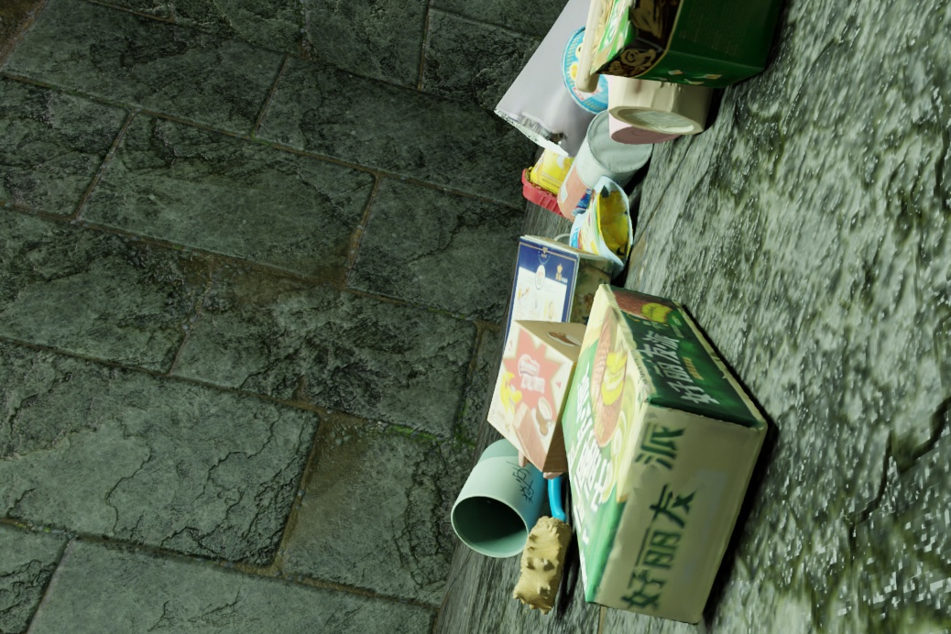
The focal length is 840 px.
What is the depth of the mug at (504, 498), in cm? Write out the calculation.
Edge pixels: (517, 451), (467, 547)
Physical size across the line of sight ≈ 11.4 cm
Size in the image = √((517 − 467)² + (547 − 451)²) = 108 px
Depth = focal length × physical size ÷ size in the image = 840 × 11.4 ÷ 108 = 88.7 cm
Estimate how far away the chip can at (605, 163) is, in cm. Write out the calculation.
Edge pixels: (629, 144), (570, 220)
Physical size across the line of sight ≈ 11.2 cm
Size in the image = √((629 − 570)² + (220 − 144)²) = 96 px
Depth = focal length × physical size ÷ size in the image = 840 × 11.2 ÷ 96 = 98.0 cm
